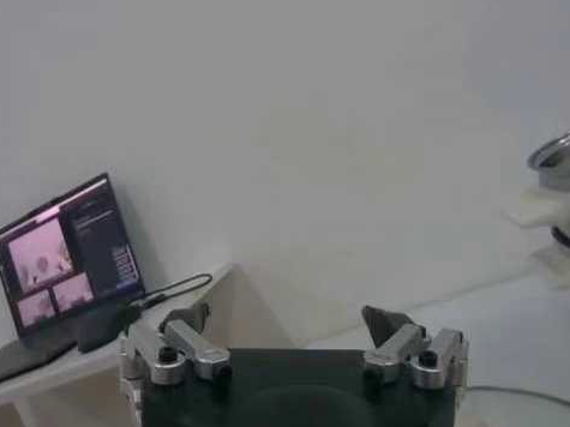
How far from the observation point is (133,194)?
78.9 cm

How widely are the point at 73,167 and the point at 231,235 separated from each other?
0.37m

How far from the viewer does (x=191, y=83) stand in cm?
72.0

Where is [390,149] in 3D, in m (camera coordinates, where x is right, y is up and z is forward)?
(0.173, 0.106, 0.657)

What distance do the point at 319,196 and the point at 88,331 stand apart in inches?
16.40

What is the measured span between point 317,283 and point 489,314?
28.1cm

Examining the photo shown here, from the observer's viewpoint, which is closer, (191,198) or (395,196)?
(395,196)

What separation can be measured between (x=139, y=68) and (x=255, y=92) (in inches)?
9.30

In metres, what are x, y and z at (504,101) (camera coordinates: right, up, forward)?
(0.332, 0.170, 0.605)

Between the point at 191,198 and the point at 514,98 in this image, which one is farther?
the point at 191,198

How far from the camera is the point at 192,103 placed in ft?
2.38

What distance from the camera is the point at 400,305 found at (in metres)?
0.70

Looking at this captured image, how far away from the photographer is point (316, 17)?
25.54 inches

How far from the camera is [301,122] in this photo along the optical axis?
2.245 feet

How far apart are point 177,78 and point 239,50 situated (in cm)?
13.1

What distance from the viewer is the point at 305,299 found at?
29.11 inches

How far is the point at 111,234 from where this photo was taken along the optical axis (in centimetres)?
78.2

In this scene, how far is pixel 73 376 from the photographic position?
464mm

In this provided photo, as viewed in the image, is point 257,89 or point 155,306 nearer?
point 155,306

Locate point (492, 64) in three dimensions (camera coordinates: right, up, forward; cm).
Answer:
(31.1, 22.4, 60.0)

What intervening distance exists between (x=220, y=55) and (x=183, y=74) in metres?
0.08
